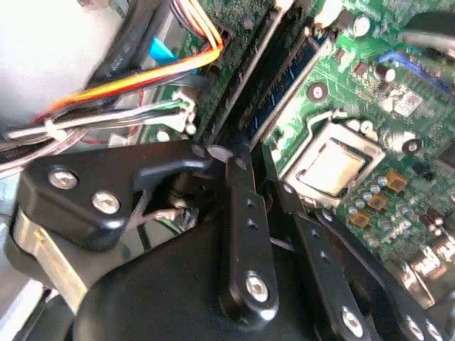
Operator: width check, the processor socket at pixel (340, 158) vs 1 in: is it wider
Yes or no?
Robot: Yes.
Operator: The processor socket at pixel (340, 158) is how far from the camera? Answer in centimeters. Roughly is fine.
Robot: It's roughly 18 cm from the lens.
